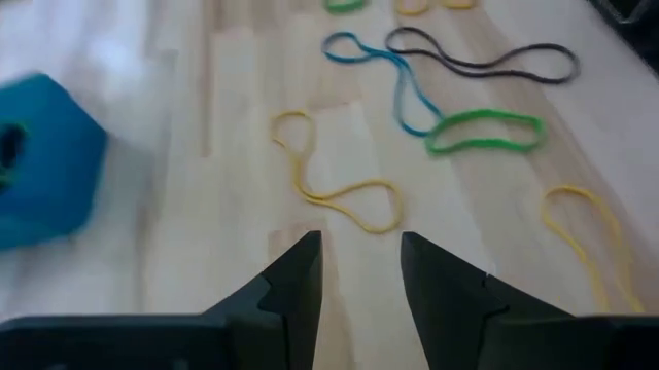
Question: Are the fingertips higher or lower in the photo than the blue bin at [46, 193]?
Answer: Lower

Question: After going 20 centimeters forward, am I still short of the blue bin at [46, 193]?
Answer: No

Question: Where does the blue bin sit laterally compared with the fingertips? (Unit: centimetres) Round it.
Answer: Left 22 centimeters

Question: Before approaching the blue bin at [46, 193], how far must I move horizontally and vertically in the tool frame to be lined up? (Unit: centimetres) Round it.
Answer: Left 22 centimeters; down 3 centimeters

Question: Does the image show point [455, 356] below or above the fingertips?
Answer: Below

